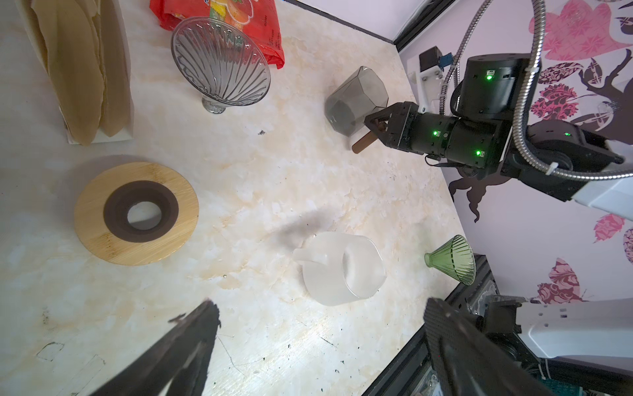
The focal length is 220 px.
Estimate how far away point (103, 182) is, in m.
0.216
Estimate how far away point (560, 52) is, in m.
0.518
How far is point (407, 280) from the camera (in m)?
0.467
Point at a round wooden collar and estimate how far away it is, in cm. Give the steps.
Location: (133, 183)
Edge pixels: (136, 162), (136, 265)
Apparent size = 265 - 162 = 103 px
Actual size ≈ 9.9 cm
Distance = focal length · actual size / apparent size = 220 · 9.9 / 103 = 21.1 cm
